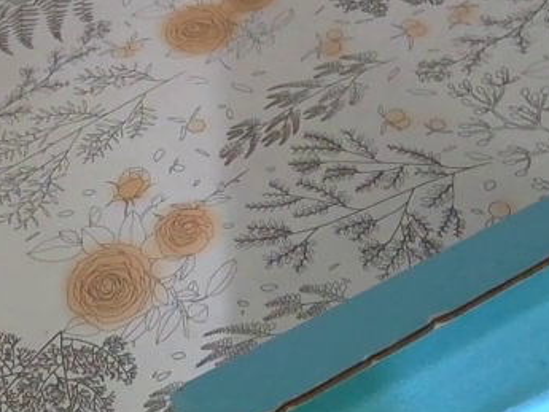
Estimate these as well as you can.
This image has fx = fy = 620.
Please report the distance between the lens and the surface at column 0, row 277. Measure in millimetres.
268 millimeters.
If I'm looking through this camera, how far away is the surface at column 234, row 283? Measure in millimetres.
265 millimeters.
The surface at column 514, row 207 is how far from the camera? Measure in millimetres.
287 millimeters.
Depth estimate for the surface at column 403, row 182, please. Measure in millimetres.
296 millimeters.
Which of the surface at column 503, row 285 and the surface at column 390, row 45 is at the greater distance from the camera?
The surface at column 390, row 45.
